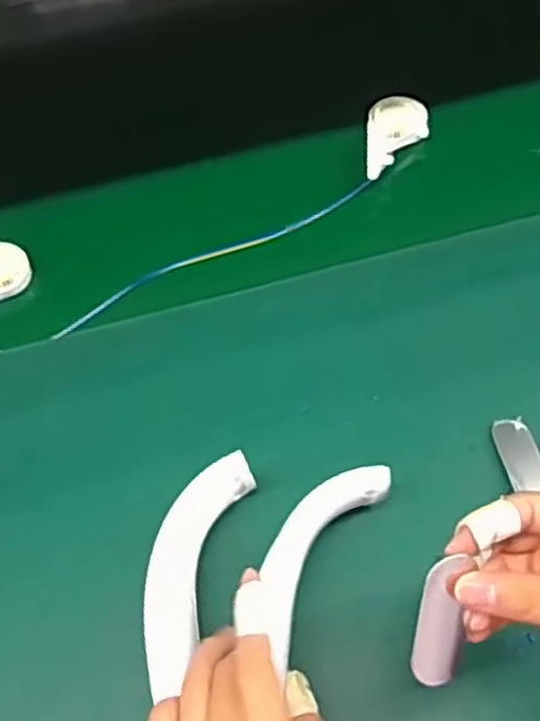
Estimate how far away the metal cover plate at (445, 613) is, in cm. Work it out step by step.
Edge pixels: (455, 554), (430, 688)
Physical size ≈ 5.9 cm
Size in pixels = √((455 − 430)² + (688 − 554)²) = 136 px
Focal length ≈ 770 px
Depth = focal length × physical size / size in pixels = 770 × 5.9 / 136 = 33.4 cm
